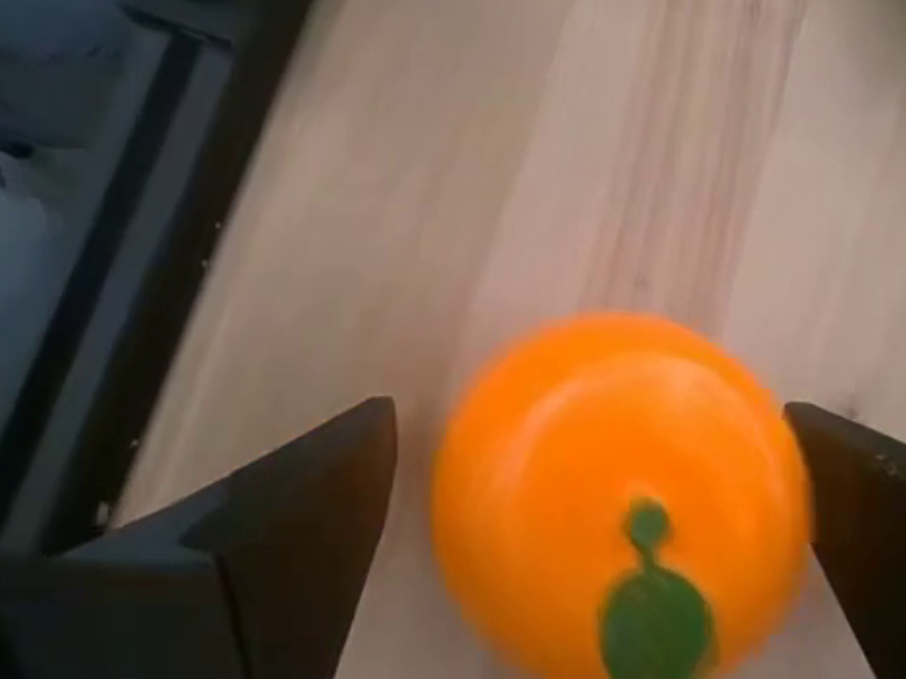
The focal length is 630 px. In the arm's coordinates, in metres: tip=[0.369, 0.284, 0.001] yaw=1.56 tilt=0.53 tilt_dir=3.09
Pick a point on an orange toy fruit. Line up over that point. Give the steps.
Orange toy fruit: at (620, 493)
Spot straight below the gripper: (597, 436)
Gap right in the picture ≈ 0.000 m
Gap up in the picture ≈ -0.007 m
Picture right, in the arm's axes = (cos(yaw), sin(yaw)) = (cos(1.56), sin(1.56)) = (0.011, 1.000)
Picture up, in the arm's axes = (-sin(yaw), cos(yaw)) = (-1.000, 0.011)
Move = gap right · picture right + gap up · picture up = 0.000 · (0.011, 1.000) + (-0.007) · (-1.000, 0.011) = (0.007, 0.000) m
Goal = tip + move = (0.369, 0.284) + (0.007, 0.000) = (0.376, 0.284) m
Distance to move = √(0.007² + 0.000²) = 0.007 m
Lined up before moving (within 0.02 m)? 0.007 < 0.02, so yes
